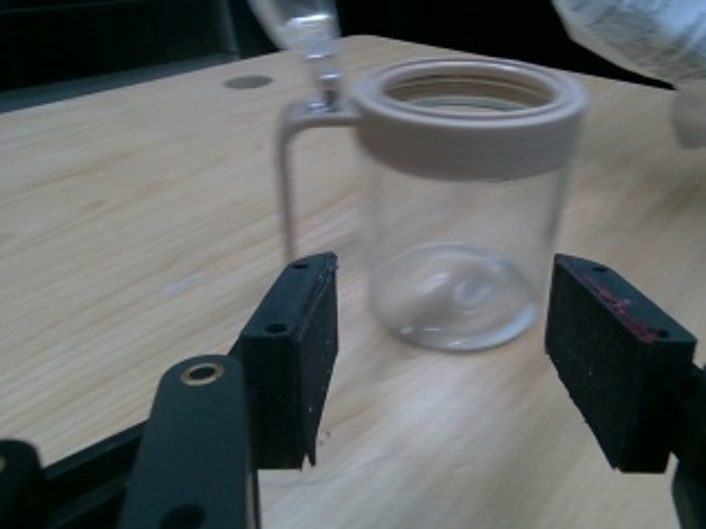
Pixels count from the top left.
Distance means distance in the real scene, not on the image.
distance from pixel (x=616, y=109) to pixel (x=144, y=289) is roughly 40 cm
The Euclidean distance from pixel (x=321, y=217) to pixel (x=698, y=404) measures 23 cm.
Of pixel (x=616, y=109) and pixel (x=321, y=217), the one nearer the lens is pixel (x=321, y=217).
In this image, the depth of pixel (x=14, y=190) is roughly 33 cm.
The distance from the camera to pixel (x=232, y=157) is 35 cm.
